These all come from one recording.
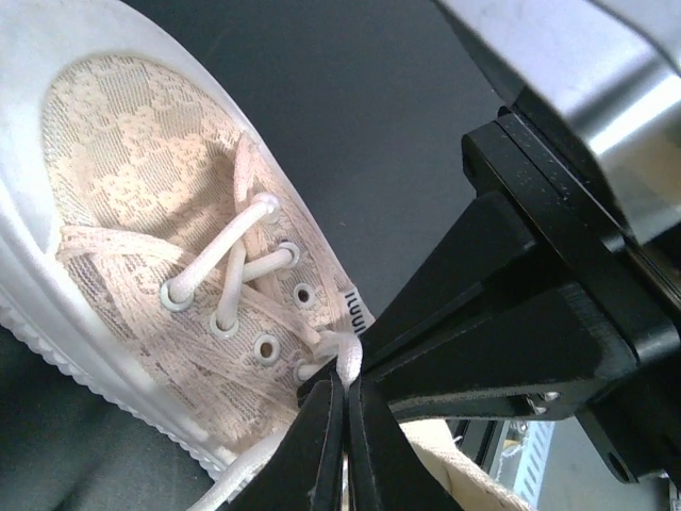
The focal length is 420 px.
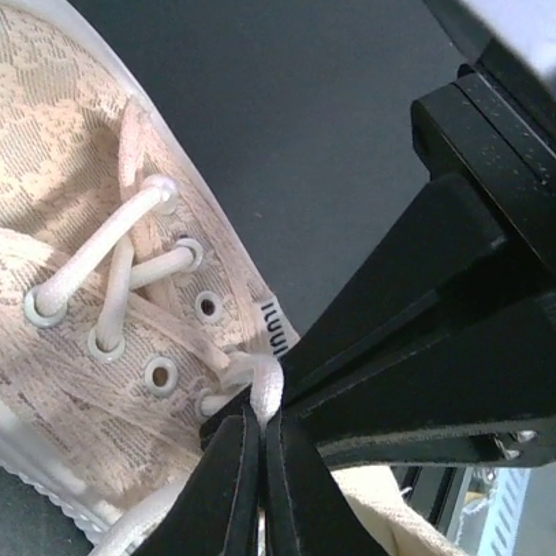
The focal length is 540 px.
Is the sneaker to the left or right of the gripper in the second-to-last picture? left
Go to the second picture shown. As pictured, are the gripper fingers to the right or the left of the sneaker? right
